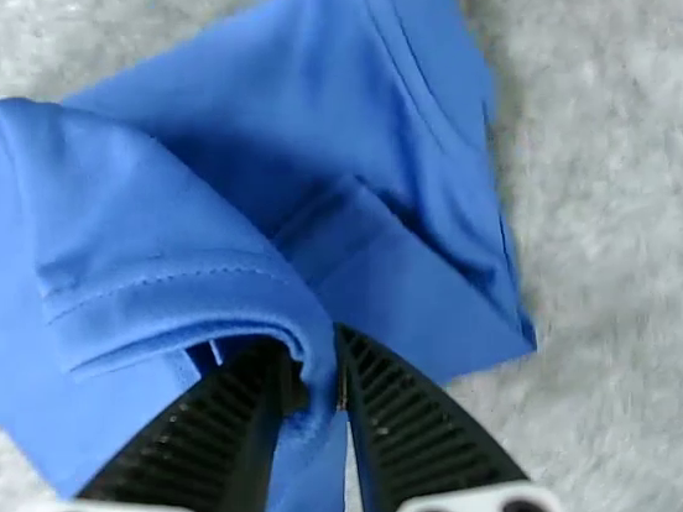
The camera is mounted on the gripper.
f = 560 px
I'd like to know which is nearer the camera: point (x=626, y=271) or point (x=241, y=288). Point (x=241, y=288).
Please estimate how far point (x=408, y=393) lies from point (x=626, y=271). Approximately 14.4 centimeters.
Pick the farther one: point (x=408, y=393) or point (x=431, y=244). Point (x=431, y=244).
Along the viewing direction, how far away is point (x=563, y=346)? Approximately 21.7 centimeters.
Can you tell how far point (x=587, y=213) is from the camera? Approximately 20.3 centimeters.
